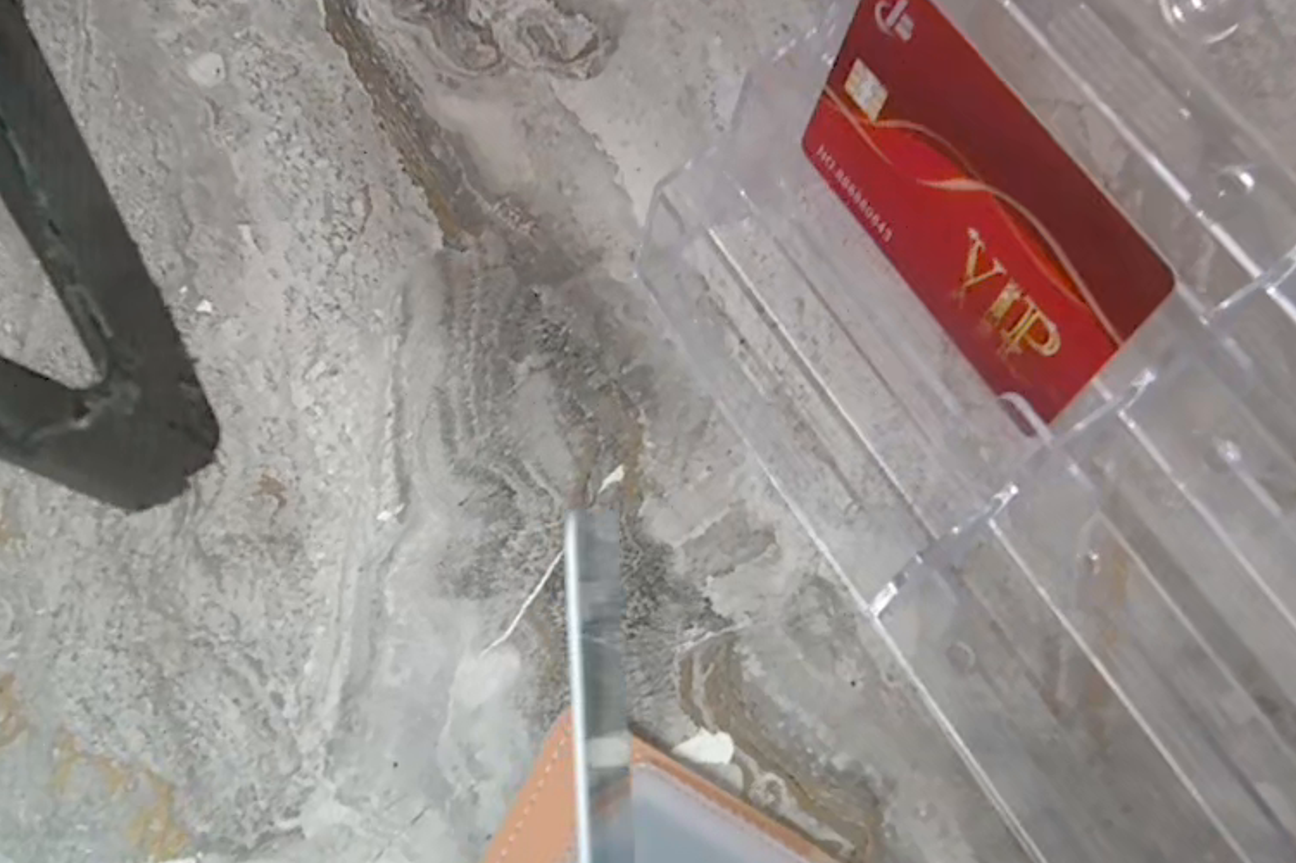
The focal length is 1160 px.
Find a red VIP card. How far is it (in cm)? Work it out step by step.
Pixel: (1013, 247)
Edge pixels: (838, 55), (1110, 358)
Apparent size = sqrt((1110 - 838)^2 + (358 - 55)^2) = 407 px
Actual size: about 8.5 cm
Distance = focal length * actual size / apparent size = 1160 * 8.5 / 407 = 24.2 cm
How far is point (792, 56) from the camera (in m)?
0.316
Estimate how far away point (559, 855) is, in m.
0.242
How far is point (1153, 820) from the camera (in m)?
0.247
